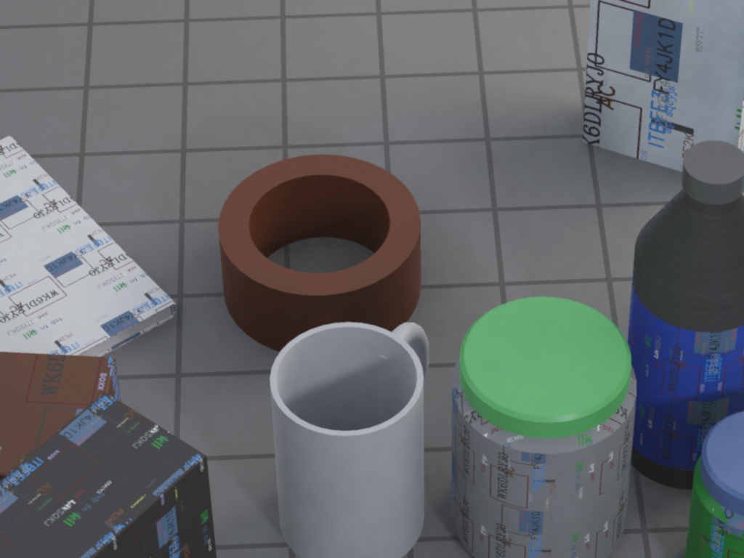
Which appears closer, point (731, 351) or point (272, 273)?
point (731, 351)

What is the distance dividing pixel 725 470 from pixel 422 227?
310 millimetres

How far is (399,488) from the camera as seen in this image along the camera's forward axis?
48.96 inches

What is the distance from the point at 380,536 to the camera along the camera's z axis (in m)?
1.260

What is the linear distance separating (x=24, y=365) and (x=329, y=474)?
17.4 centimetres

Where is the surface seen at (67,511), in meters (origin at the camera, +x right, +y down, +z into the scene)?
(-0.130, 0.099, 1.100)

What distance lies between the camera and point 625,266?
1423 millimetres

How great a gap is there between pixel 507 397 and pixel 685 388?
110mm

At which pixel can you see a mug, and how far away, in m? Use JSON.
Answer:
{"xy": [355, 468], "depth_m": 1.219}

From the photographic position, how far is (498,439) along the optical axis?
1.201 meters

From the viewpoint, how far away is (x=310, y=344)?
1.252 metres

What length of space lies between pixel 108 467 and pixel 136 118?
43.8 cm

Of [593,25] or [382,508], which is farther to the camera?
[593,25]

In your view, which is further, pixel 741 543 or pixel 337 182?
pixel 337 182

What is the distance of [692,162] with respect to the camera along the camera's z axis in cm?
119.5

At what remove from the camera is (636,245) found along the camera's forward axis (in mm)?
1240

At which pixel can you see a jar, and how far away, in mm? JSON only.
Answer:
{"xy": [542, 431], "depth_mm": 1190}

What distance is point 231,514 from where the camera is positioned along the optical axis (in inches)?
51.34

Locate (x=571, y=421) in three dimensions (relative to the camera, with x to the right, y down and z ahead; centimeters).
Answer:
(9.2, 6.5, 118.7)
